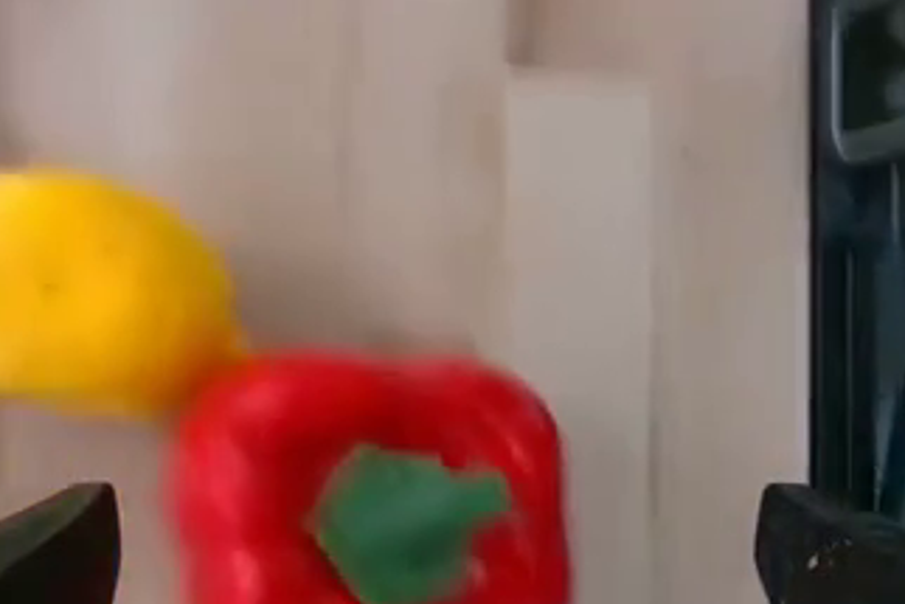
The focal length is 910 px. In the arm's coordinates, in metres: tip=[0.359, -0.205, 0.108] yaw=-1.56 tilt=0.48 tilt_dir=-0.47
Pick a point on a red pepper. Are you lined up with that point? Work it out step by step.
Red pepper: pixel (366, 529)
Where the gripper would land: (365, 504)
Offset right in the image: about 0.000 m
Offset up in the image: about -0.004 m
Image right, in the arm's axes = (cos(yaw), sin(yaw)) = (cos(-1.56), sin(-1.56)) = (0.011, -1.000)
Image up, in the arm's axes = (-sin(yaw), cos(yaw)) = (1.000, 0.011)
Move = offset right * image right + offset up * image up = 0.000 * (0.011, -1.000) + (-0.004) * (1.000, 0.011) = (-0.004, 0.000) m
Target = tip + move = (0.359, -0.205) + (-0.004, 0.000) = (0.355, -0.205) m
Distance to move = sqrt((-0.004)^2 + 0.000^2) = 0.004 m
Lined up (within 0.02 m)? 0.004 < 0.02, so yes
